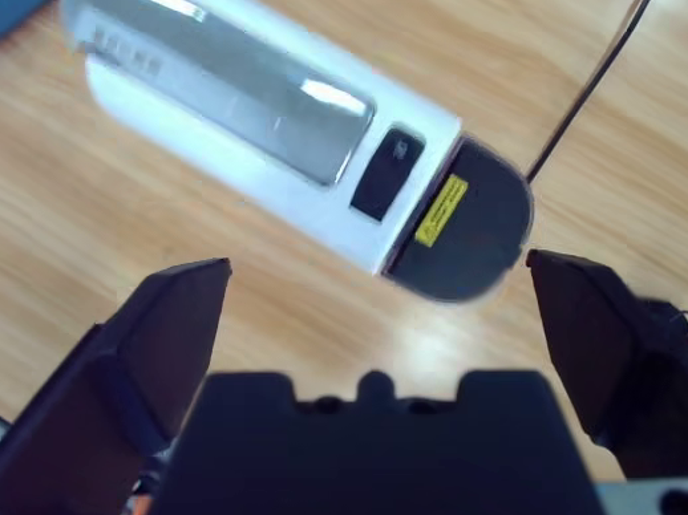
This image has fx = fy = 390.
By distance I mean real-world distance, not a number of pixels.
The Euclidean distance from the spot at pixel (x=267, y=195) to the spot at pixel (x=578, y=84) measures 0.35 metres.
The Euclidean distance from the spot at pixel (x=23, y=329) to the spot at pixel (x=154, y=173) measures 0.24 metres.
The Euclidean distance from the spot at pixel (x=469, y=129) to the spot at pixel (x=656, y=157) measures 0.19 metres.
